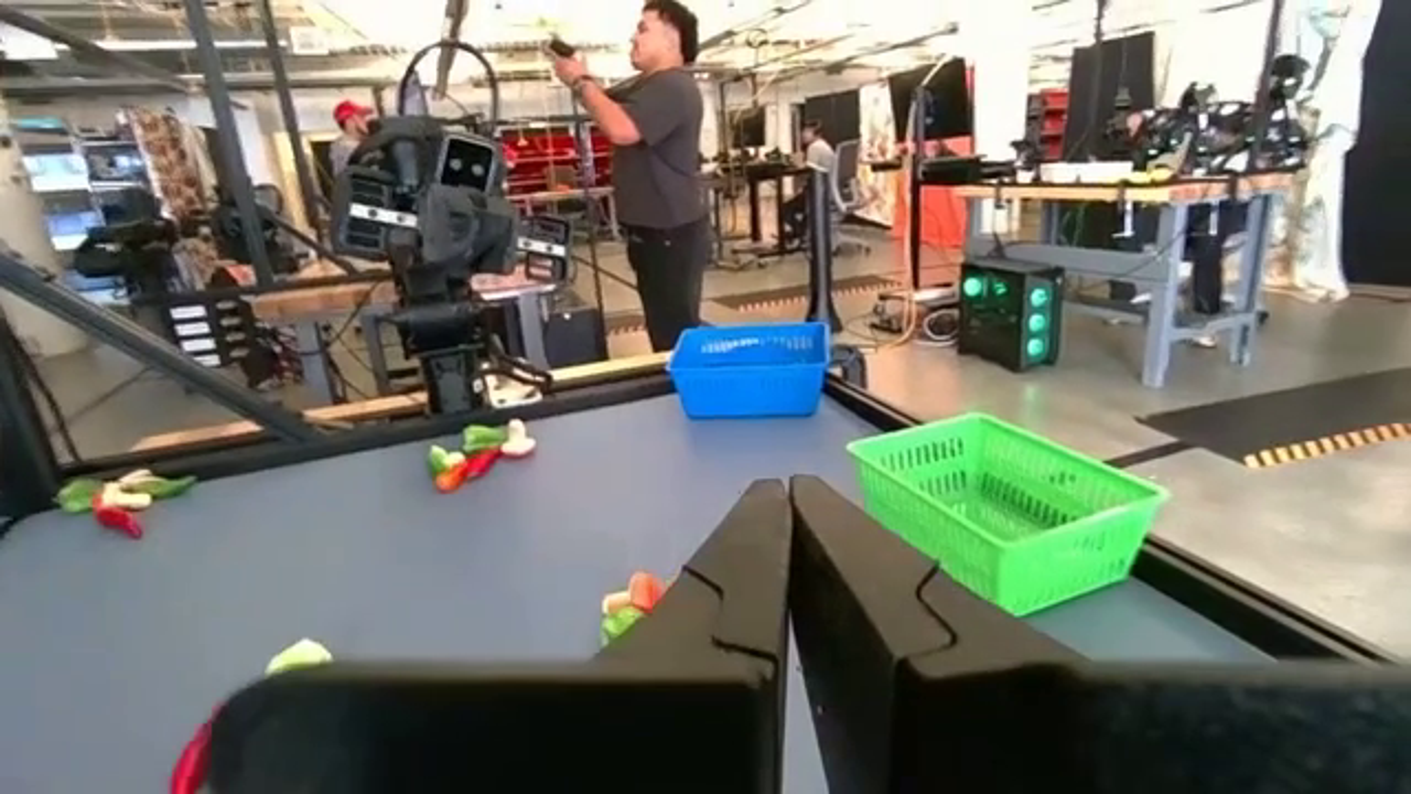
To centre the red pepper at (115, 517) by extending the frame, which side should I extend, right or left? left
To set a sponge in the same half of the image as the green pepper at (80, 488), should the robot put it in the left or right half? left
